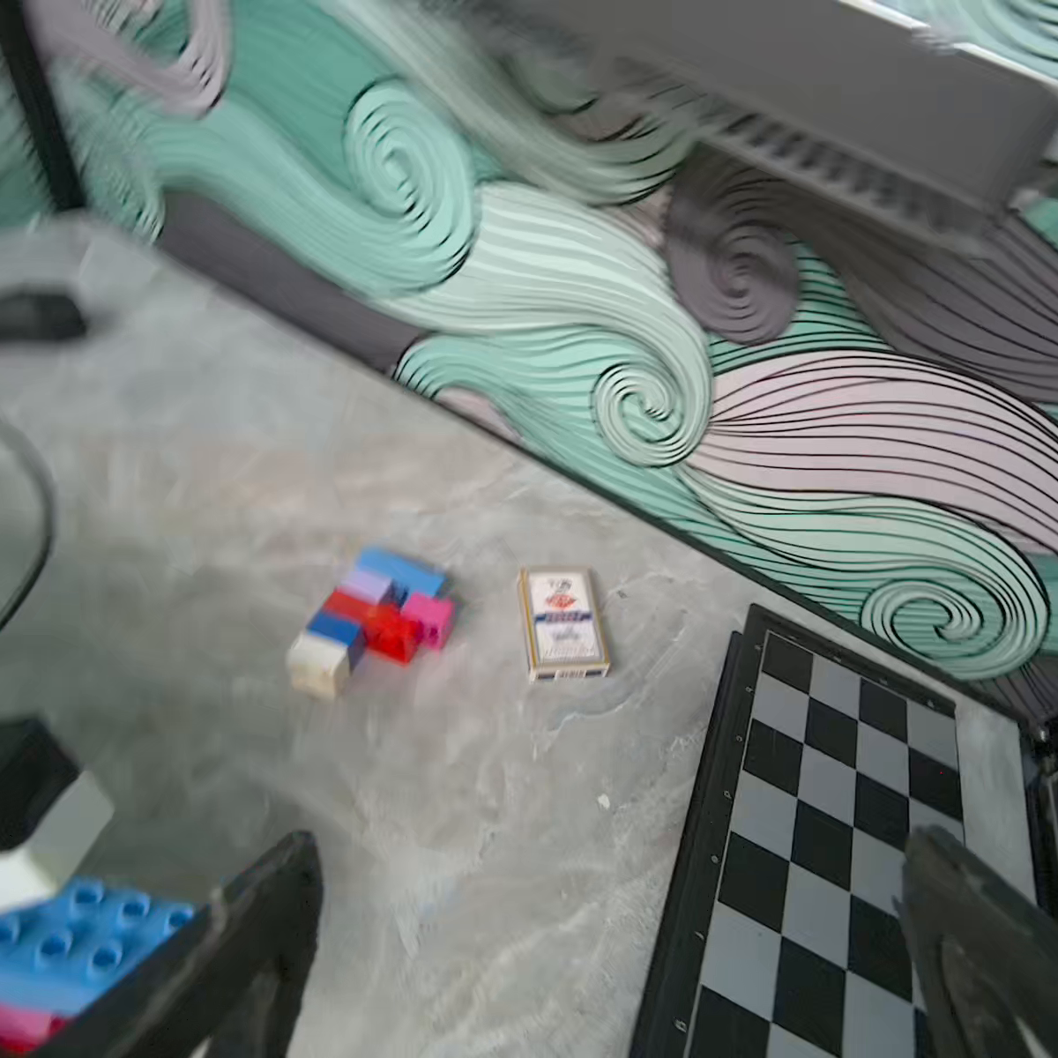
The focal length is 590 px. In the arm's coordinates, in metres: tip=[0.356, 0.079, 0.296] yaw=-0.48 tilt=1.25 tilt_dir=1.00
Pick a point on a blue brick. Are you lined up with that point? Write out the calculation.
Blue brick: pixel (43, 957)
Spot straight below the gripper: (461, 1052)
Gap right in the picture ≈ -0.159 m
Gap up in the picture ≈ 0.013 m
Picture right, in the arm's axes = (cos(yaw), sin(yaw)) = (cos(-0.48), sin(-0.48)) = (0.887, -0.462)
Picture up, in the arm's axes = (-sin(yaw), cos(yaw)) = (0.462, 0.887)
Move = gap right × picture right + gap up × picture up = -0.159 × (0.887, -0.462) + 0.013 × (0.462, 0.887) = (-0.135, 0.085) m
Goal = tip + move = (0.356, 0.079) + (-0.135, 0.085) = (0.221, 0.164) m
Length of the move = √((-0.135)² + 0.085²) = 0.160 m
Lined up (within 0.02 m)? 0.160 ≥ 0.02, so no
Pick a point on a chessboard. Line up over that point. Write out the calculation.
Chessboard: pixel (784, 975)
Spot straight below the gripper: (461, 1052)
Gap right in the picture ≈ 0.167 m
Gap up in the picture ≈ 0.033 m
Picture right, in the arm's axes = (cos(yaw), sin(yaw)) = (cos(-0.48), sin(-0.48)) = (0.887, -0.462)
Picture up, in the arm's axes = (-sin(yaw), cos(yaw)) = (0.462, 0.887)
Move = gap right × picture right + gap up × picture up = 0.167 × (0.887, -0.462) + 0.033 × (0.462, 0.887) = (0.163, -0.048) m
Goal = tip + move = (0.356, 0.079) + (0.163, -0.048) = (0.519, 0.031) m
Length of the move = √(0.163² + (-0.048)²) = 0.170 m
Lined up already (within 0.02 m)? 0.170 ≥ 0.02, so no
